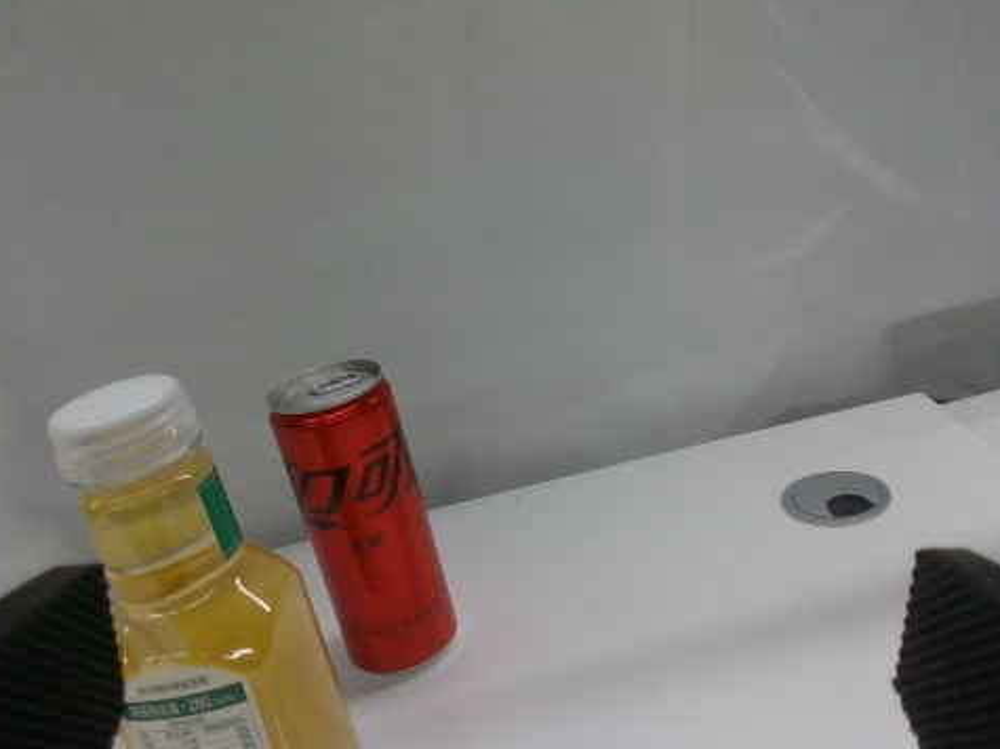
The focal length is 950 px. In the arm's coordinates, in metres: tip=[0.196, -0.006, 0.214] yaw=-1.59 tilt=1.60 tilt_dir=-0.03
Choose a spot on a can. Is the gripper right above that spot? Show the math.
Can: at (361, 514)
Spot straight below the gripper: below the image
Error right in the image ≈ -0.084 m
Error up in the image ≈ 0.283 m
Image right, in the arm's axes = (cos(yaw), sin(yaw)) = (cos(-1.59), sin(-1.59)) = (-0.019, -1.000)
Image up, in the arm's axes = (-sin(yaw), cos(yaw)) = (1.000, -0.019)
Move = error right * image right + error up * image up = -0.084 * (-0.019, -1.000) + 0.283 * (1.000, -0.019) = (0.285, 0.079) m
Target = tip + move = (0.196, -0.006) + (0.285, 0.079) = (0.481, 0.073) m
Length of the move = sqrt(0.285^2 + 0.079^2) = 0.296 m
Lined up (within 0.02 m)? 0.296 >= 0.02, so no
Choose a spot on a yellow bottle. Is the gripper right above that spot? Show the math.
Yellow bottle: at (198, 602)
Spot straight below the gripper: below the image
Error right in the image ≈ -0.107 m
Error up in the image ≈ 0.148 m
Image right, in the arm's axes = (cos(yaw), sin(yaw)) = (cos(-1.59), sin(-1.59)) = (-0.019, -1.000)
Image up, in the arm's axes = (-sin(yaw), cos(yaw)) = (1.000, -0.019)
Move = error right * image right + error up * image up = -0.107 * (-0.019, -1.000) + 0.148 * (1.000, -0.019) = (0.150, 0.104) m
Target = tip + move = (0.196, -0.006) + (0.150, 0.104) = (0.346, 0.098) m
Length of the move = sqrt(0.150^2 + 0.104^2) = 0.183 m
Lined up (within 0.02 m)? 0.183 >= 0.02, so no
